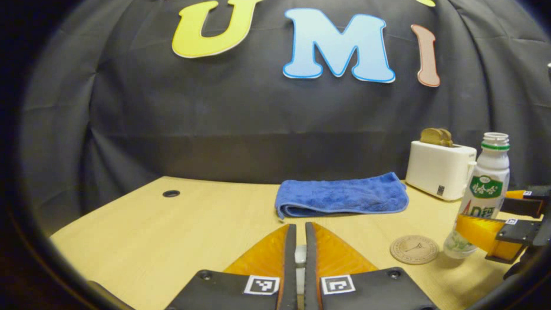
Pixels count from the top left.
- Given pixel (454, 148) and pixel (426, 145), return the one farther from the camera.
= pixel (426, 145)
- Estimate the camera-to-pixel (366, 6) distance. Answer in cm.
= 45.9
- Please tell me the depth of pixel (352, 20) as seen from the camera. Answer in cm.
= 47.4
